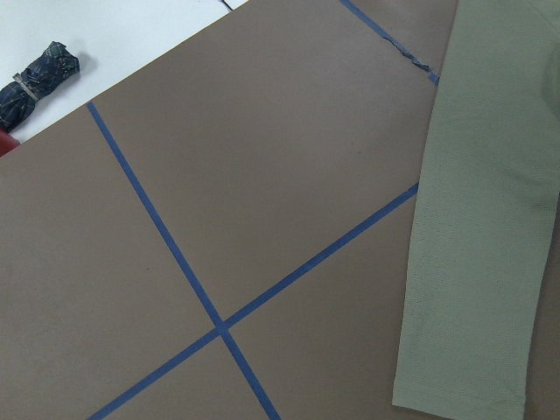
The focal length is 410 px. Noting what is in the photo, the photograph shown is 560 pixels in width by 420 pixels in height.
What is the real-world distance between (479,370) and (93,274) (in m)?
0.447

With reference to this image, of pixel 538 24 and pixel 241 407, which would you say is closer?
pixel 241 407

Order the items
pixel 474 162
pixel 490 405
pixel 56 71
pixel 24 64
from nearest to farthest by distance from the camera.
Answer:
1. pixel 490 405
2. pixel 474 162
3. pixel 56 71
4. pixel 24 64

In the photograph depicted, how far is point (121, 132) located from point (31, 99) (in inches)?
11.20

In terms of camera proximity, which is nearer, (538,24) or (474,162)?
(474,162)

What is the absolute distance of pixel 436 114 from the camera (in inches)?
20.27

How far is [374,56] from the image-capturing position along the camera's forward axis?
562mm

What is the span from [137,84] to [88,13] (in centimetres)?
35.5

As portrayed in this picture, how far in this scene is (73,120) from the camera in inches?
23.51

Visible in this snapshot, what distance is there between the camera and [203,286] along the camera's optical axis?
47.7 centimetres

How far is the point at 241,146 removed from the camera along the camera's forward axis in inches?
21.21

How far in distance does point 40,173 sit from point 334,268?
1.407 ft

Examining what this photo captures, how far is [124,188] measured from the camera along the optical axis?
54.1 cm

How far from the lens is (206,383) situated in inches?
17.20

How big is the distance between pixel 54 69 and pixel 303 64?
1.538ft

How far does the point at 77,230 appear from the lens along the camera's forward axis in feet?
1.733

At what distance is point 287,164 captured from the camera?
52.0cm

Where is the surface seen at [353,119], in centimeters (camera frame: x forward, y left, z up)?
(53.0, -9.4, 12.1)

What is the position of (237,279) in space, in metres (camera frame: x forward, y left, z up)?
(0.474, 0.050, -0.078)

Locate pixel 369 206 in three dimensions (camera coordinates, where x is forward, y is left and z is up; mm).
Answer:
(483, -106, 8)

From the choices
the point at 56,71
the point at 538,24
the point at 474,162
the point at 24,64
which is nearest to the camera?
the point at 474,162

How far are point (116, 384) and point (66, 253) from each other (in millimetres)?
180

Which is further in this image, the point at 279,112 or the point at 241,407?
the point at 279,112
